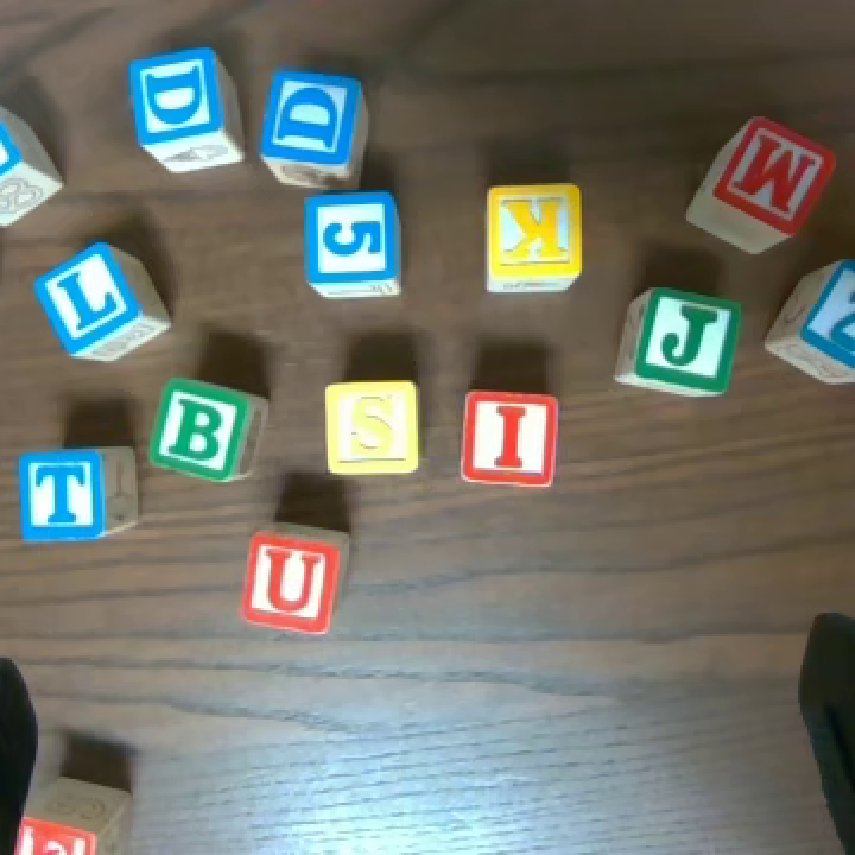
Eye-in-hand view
If you numbered the yellow-edged block seen at 533,210 and the yellow block seen at 369,407 from right to left, which would get number 1: the yellow block seen at 369,407 or the yellow-edged block seen at 533,210?
=> the yellow-edged block
To nest the red-framed cube seen at 511,419 onto the yellow block seen at 369,407, which horizontal direction must the red-framed cube seen at 511,419 move as the camera sees it: left or right?
=> left
